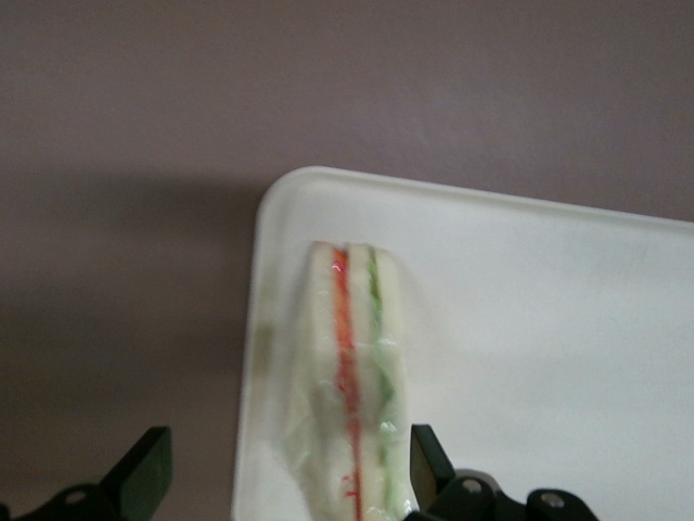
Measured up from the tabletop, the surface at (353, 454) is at 8.1 centimeters.
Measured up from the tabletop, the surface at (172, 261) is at 0.0 centimeters.
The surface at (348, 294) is 3.6 centimeters above the tabletop.
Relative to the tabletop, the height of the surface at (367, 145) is 0.0 centimeters.
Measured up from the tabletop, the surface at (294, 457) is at 6.0 centimeters.
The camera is 25.5 centimeters above the tabletop.
